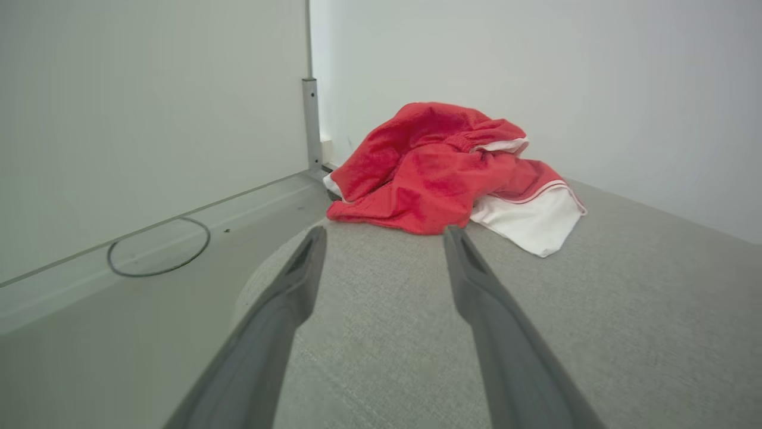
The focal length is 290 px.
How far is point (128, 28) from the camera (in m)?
0.571
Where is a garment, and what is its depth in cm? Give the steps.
Location: (435, 171)
Edge pixels: (351, 155), (573, 194)
Apparent size = √((573 − 351)² + (194 − 155)²) = 225 px
Actual size ≈ 29.8 cm
Depth = focal length × actual size ÷ apparent size = 290 × 29.8 ÷ 225 = 38.4 cm
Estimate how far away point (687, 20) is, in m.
0.449
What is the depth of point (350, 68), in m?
0.904
